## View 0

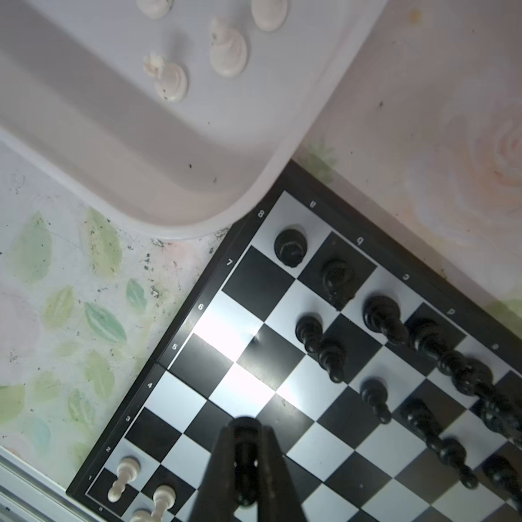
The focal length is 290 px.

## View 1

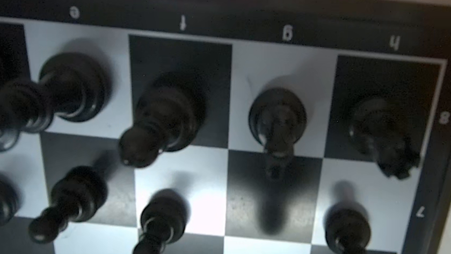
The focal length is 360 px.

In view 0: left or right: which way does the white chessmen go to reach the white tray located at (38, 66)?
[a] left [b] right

a

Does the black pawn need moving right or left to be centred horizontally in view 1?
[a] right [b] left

a

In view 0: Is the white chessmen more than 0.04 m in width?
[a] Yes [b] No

b

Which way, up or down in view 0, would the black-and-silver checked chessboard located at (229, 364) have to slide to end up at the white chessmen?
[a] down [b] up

b

